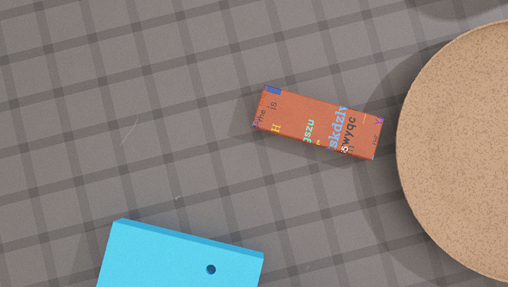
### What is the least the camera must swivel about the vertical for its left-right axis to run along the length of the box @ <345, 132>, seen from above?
about 16 degrees

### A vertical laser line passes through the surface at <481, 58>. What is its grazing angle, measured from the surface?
about 74 degrees

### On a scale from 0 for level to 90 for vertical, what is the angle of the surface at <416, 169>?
about 19 degrees

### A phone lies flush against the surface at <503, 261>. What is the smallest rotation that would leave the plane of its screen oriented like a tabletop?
about 24 degrees

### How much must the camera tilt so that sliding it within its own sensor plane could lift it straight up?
about 87 degrees

